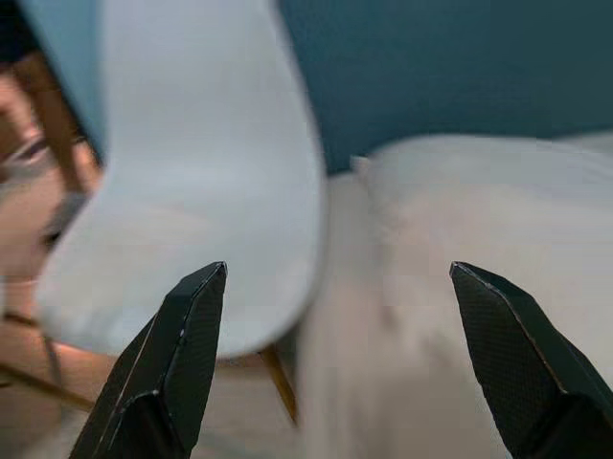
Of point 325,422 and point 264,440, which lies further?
point 264,440

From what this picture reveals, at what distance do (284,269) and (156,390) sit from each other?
1.647 feet

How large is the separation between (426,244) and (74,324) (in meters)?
0.483

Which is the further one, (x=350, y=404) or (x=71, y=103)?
(x=71, y=103)

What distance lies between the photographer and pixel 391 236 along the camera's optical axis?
416 millimetres

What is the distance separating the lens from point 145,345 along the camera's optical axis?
0.075 m

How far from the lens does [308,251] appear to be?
58.3 centimetres

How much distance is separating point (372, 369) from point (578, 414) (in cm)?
40.3

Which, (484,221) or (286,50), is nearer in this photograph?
(484,221)

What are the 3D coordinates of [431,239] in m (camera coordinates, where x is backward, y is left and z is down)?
(-0.339, -0.109, 0.013)

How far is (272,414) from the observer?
835mm

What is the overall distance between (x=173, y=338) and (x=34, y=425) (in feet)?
3.371

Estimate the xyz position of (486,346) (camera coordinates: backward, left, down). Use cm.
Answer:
(-9.3, -4.3, 2.9)

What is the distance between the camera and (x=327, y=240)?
638mm

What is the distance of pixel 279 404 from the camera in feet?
2.781

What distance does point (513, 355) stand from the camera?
0.264 feet

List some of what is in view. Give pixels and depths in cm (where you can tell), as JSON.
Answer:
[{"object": "pillow", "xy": [498, 239], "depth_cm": 28.6}, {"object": "chair", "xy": [191, 221]}]

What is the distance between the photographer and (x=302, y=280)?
1.795ft
